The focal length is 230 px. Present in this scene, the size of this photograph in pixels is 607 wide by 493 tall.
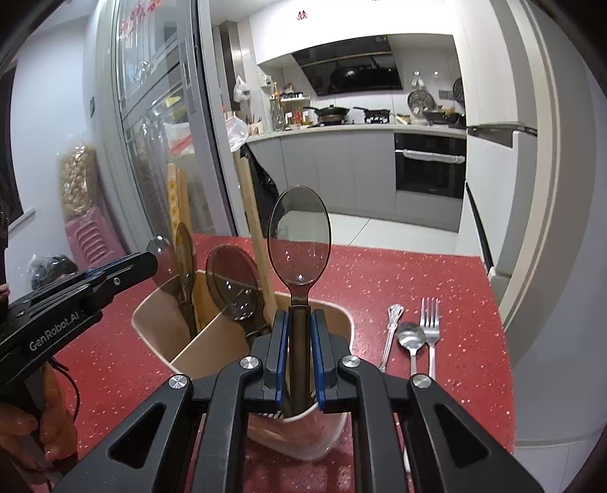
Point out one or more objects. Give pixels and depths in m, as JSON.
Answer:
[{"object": "pale utensil holder", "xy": [342, 322], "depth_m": 0.129}, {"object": "metal fork", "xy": [431, 322], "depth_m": 0.246}, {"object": "metal spoon", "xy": [412, 338], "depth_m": 0.232}, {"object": "dark translucent spoon", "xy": [300, 235], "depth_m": 0.133}, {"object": "metal whisk", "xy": [391, 334], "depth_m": 0.249}]

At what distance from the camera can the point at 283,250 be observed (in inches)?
5.20

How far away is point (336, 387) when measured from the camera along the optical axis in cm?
6.8

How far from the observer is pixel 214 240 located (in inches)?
22.78

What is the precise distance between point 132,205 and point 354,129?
5.083 feet

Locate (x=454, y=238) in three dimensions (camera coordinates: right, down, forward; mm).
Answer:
(1145, -153, 1423)

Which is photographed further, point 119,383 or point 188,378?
point 119,383

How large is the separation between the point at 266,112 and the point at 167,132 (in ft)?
5.737

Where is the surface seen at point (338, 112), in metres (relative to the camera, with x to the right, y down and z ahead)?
(0.352, -1.255, 1.690)

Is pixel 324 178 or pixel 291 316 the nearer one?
pixel 291 316

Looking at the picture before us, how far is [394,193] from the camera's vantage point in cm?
161.5

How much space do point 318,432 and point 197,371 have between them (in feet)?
0.269

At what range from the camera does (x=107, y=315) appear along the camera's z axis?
348 mm

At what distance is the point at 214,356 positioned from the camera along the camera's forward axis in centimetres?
13.8

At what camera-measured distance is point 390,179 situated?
1578mm

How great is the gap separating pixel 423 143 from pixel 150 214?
171.1cm

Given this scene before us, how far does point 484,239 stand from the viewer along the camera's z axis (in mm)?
458

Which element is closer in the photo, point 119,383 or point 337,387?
point 337,387
